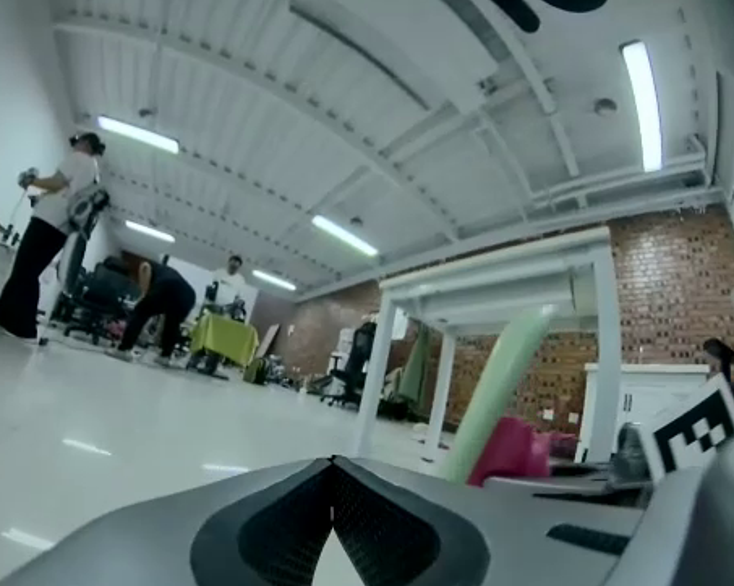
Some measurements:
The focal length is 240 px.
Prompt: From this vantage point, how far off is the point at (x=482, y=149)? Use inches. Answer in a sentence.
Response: In this image, the depth of the point at (x=482, y=149) is roughly 97.0in.

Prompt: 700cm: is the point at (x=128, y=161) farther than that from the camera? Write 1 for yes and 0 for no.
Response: 0

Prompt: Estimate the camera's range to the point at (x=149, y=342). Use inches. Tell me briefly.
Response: The point at (x=149, y=342) lies at roughly 130.5in from the camera.

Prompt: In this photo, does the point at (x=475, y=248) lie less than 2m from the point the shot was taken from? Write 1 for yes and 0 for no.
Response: 0

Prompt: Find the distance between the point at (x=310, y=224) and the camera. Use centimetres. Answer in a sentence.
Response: Looking through the camera, the point at (x=310, y=224) is about 410.0cm away.

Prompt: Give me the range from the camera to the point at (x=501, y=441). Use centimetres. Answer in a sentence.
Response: The camera sees the point at (x=501, y=441) at a depth of 17.8cm.

